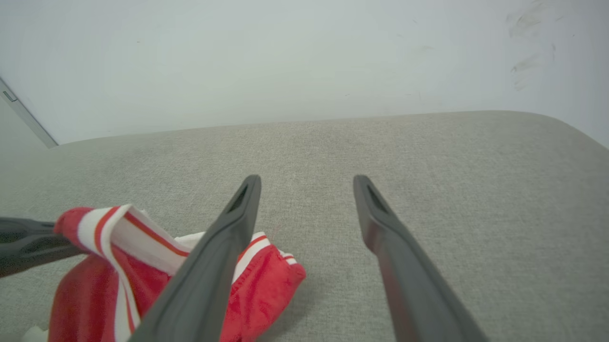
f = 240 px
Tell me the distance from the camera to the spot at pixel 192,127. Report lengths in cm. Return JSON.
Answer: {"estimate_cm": 66.3}
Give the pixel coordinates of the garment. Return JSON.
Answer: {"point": [256, 280]}
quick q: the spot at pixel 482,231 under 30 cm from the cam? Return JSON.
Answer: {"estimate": true}
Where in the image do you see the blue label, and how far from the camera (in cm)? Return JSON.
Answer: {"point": null, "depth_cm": null}
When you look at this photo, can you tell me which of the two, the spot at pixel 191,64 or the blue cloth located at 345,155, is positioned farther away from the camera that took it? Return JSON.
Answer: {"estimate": null}
